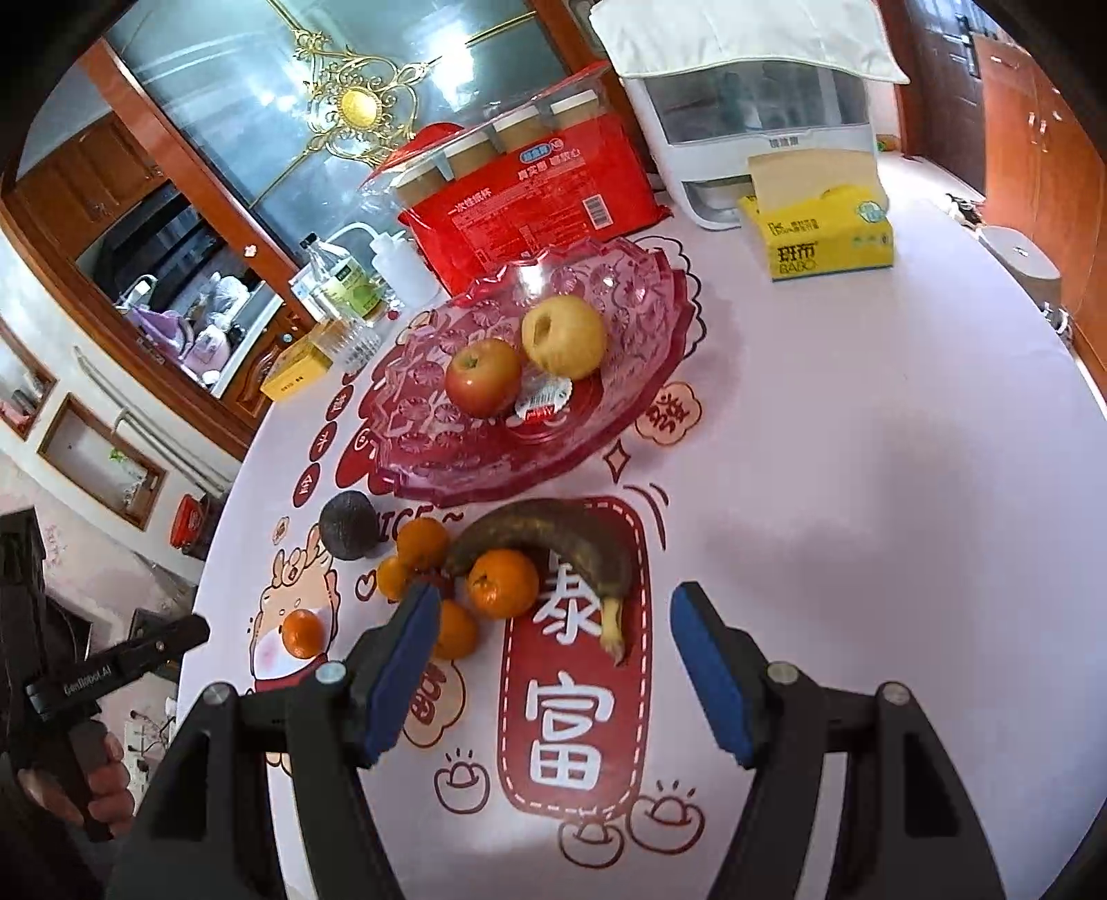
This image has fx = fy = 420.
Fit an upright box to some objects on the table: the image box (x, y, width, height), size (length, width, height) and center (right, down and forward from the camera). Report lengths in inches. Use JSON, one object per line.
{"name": "orange fruit", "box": [467, 549, 73, 70], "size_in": [1.6, 1.4, 1.5], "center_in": [-1.1, 3.4, 9.9]}
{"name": "orange fruit", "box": [396, 518, 54, 54], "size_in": [1.4, 1.2, 1.4], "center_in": [-3.6, 2.9, 11.8]}

